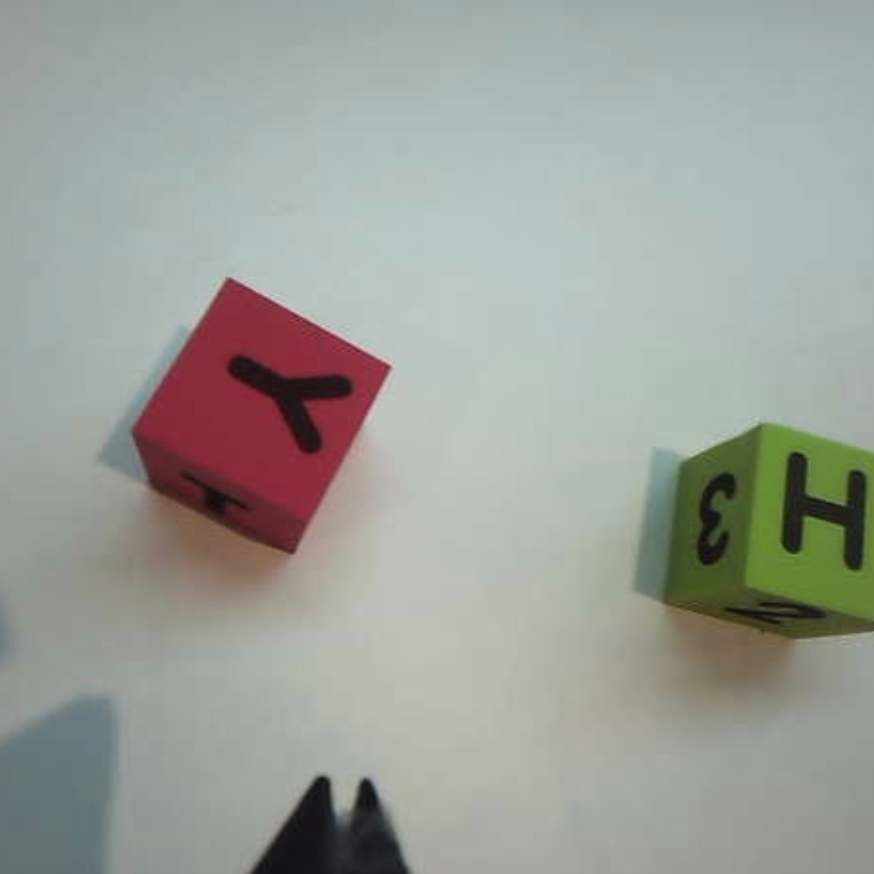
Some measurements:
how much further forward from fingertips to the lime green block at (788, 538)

Roughly 14.6 cm ahead of the tips.

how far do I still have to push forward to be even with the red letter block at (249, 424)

About 13.6 cm, forward only.

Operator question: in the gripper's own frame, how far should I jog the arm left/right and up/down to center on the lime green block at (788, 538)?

Shift 11.2 cm to the right and 6.1 cm down.

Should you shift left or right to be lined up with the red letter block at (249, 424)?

Left, that's it.

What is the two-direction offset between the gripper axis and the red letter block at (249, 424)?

The in-plane displacement from the gripper axis to the red letter block at (249, 424) amounts to 3.8 cm to the left and 2.0 cm down.

